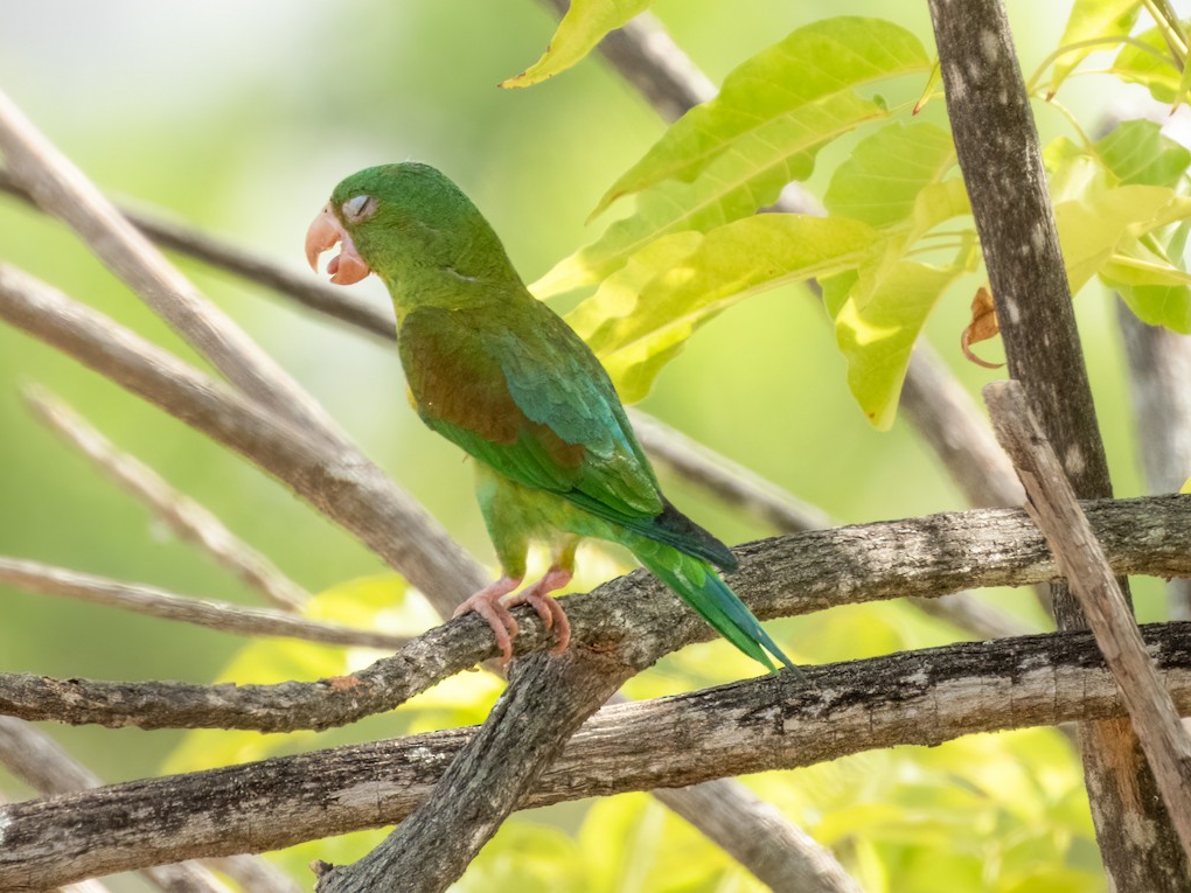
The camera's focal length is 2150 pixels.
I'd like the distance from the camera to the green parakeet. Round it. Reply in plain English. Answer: Maybe 23 in.
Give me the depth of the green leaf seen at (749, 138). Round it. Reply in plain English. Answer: It's about 22 in away.
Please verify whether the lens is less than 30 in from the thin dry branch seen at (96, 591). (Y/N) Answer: Y.
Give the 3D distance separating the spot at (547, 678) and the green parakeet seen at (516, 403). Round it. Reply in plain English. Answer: Straight line: 5 in.
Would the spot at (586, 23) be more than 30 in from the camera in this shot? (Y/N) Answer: N.
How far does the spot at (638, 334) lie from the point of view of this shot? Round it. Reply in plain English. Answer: It's roughly 22 in from the lens.
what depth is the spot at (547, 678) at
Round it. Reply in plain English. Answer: The spot at (547, 678) sits about 19 in away.
